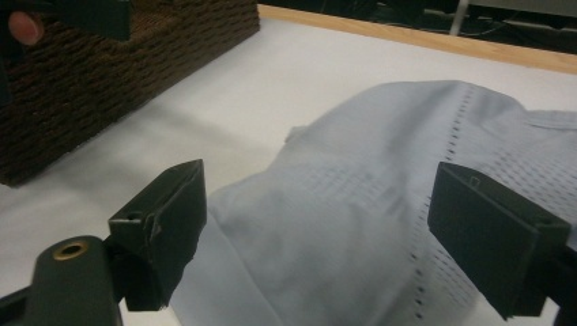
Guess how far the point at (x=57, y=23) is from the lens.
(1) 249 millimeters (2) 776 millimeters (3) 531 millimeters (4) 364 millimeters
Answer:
(1)
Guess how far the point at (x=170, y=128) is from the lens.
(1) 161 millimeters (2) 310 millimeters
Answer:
(2)
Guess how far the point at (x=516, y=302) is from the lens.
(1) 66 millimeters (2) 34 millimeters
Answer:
(1)
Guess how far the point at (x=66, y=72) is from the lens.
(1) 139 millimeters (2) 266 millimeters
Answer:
(2)
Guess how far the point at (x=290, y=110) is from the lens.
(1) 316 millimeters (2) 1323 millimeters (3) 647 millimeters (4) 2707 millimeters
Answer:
(1)
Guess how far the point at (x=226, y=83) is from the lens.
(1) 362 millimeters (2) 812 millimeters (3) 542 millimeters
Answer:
(1)
